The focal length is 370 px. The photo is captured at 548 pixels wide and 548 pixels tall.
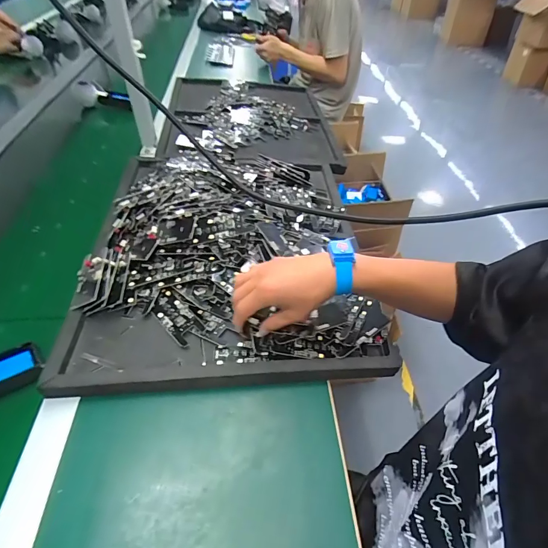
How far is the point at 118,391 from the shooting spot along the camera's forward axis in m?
0.44

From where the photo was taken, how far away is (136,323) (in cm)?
51.2

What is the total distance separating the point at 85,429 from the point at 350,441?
2.975 feet

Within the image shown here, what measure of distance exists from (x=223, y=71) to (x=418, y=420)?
138.5 centimetres

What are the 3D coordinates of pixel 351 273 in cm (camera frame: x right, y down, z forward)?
(9.1, 0.0, 42.2)

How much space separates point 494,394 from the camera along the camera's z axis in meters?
0.28

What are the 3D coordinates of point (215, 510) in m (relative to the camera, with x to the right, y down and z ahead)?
(-0.058, 0.237, 0.359)

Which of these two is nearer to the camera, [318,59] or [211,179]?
[211,179]

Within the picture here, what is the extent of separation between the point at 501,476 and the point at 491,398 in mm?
69

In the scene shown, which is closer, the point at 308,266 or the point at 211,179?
the point at 308,266

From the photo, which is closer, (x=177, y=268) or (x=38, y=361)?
(x=38, y=361)

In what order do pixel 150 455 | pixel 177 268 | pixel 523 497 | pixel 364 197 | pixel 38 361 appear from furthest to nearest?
pixel 364 197
pixel 177 268
pixel 38 361
pixel 150 455
pixel 523 497

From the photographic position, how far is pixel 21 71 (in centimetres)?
139.5

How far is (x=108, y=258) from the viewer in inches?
22.19

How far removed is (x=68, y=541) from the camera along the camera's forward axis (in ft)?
1.11

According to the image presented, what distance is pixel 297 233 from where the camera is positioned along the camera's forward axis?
2.032 ft

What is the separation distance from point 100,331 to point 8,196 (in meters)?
0.78

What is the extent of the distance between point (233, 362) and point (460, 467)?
0.904 feet

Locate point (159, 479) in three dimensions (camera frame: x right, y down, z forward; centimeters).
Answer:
(-11.8, 21.4, 38.0)

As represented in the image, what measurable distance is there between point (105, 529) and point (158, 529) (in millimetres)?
48

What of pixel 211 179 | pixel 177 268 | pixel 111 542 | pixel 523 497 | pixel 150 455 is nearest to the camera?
pixel 523 497

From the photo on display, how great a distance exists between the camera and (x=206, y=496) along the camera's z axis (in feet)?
1.21

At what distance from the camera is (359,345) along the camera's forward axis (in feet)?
1.55
